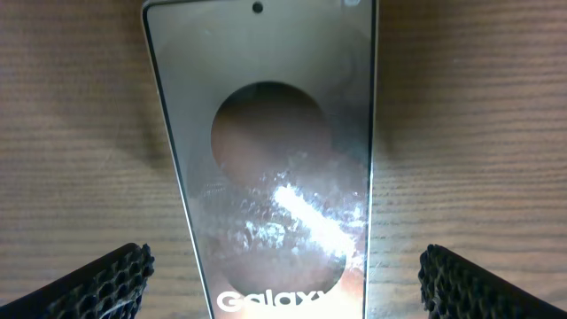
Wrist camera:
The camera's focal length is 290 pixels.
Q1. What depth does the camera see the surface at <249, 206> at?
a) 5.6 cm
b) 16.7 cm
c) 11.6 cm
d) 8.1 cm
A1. c) 11.6 cm

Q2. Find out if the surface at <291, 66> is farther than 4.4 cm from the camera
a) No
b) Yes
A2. b) Yes

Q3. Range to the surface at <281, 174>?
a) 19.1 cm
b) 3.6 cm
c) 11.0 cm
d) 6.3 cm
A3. c) 11.0 cm

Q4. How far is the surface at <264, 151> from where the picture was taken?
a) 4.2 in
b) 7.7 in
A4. a) 4.2 in

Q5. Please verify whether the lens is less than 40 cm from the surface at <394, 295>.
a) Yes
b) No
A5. a) Yes

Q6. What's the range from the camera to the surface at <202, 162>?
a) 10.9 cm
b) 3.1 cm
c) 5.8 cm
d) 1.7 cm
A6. a) 10.9 cm

